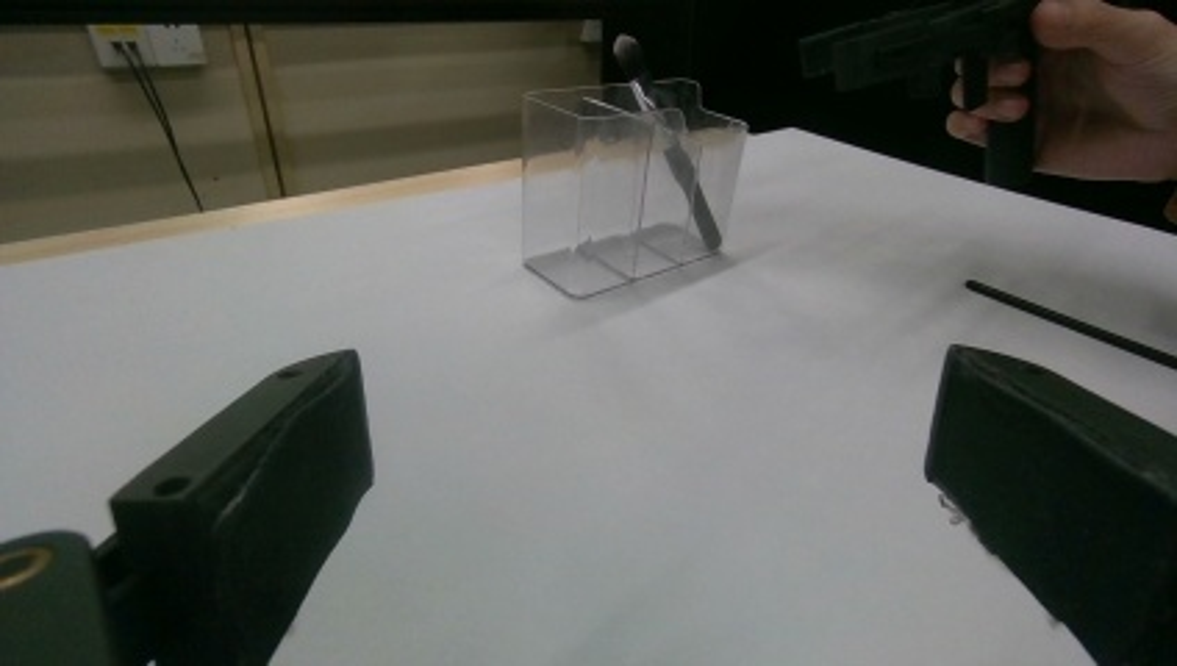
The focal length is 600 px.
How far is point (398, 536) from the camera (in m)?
0.202
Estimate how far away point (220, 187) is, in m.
1.320
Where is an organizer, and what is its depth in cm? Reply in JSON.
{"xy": [631, 167], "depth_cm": 31.4}
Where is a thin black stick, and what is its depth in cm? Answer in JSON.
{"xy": [1020, 303], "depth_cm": 36.5}
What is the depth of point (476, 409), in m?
0.258
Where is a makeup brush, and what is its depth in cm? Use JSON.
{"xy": [625, 51], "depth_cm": 35.2}
